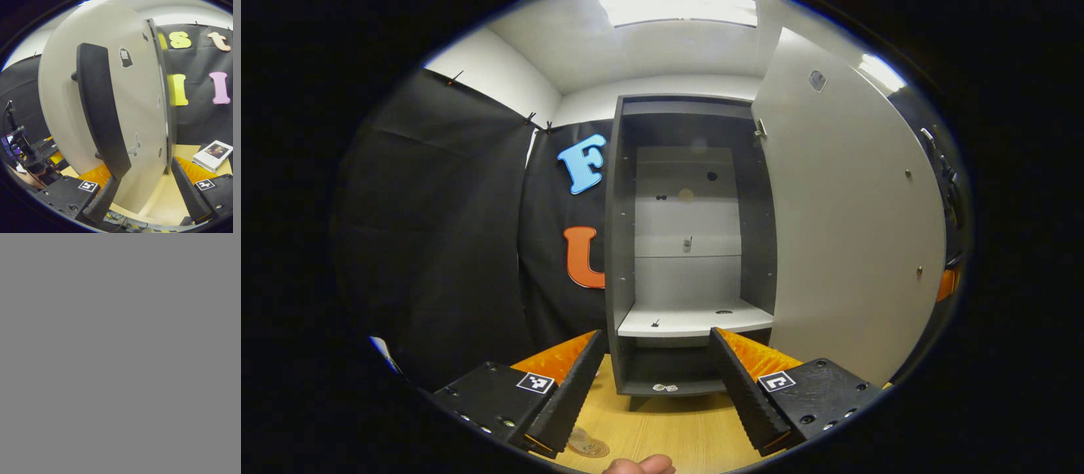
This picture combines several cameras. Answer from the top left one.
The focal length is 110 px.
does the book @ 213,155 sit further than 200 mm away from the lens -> yep
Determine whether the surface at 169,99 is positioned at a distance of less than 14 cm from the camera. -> nope
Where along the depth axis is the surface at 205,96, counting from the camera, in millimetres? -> The depth is 527 mm.
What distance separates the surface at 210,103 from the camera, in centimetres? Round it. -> 51 cm.
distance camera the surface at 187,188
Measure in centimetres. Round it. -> The depth is 6 cm.
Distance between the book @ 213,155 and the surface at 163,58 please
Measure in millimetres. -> About 555 mm.
